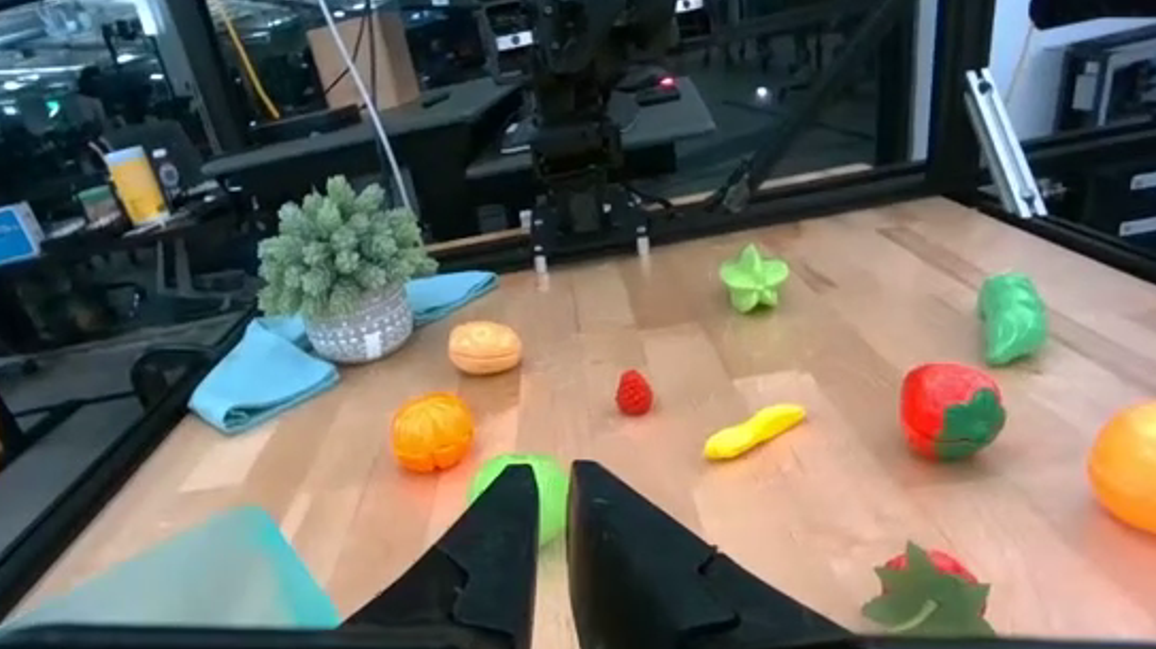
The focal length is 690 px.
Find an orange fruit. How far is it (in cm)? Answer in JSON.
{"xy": [1129, 447], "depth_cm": 26.7}
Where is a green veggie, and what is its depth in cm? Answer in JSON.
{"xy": [1010, 303], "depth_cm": 40.0}
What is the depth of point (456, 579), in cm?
6.7
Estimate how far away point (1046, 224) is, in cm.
55.1
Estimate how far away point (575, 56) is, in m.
0.506
